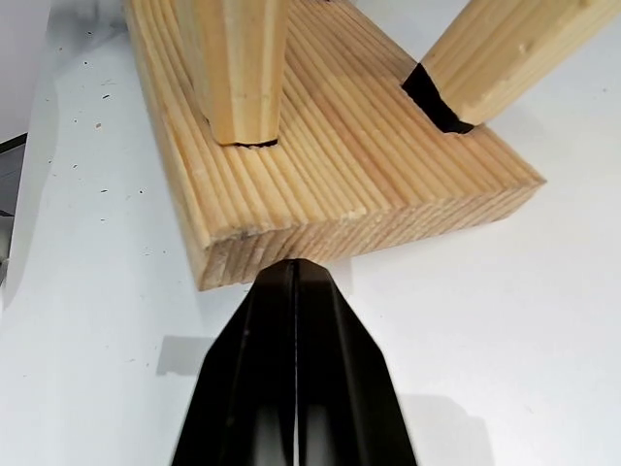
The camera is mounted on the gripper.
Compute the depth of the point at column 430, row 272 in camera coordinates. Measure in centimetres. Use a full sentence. The depth of the point at column 430, row 272 is 13.2 centimetres.
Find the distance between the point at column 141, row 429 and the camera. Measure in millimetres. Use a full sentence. The distance from the camera to the point at column 141, row 429 is 110 millimetres.
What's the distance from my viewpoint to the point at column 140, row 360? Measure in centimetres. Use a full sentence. In this image, the depth of the point at column 140, row 360 is roughly 12.3 centimetres.
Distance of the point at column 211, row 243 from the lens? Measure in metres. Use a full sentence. In camera coordinates, the point at column 211, row 243 has a depth of 0.086 metres.
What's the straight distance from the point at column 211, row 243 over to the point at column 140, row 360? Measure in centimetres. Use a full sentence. From the point at column 211, row 243 to the point at column 140, row 360 it is 7.3 centimetres.
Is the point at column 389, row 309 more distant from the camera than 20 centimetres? no
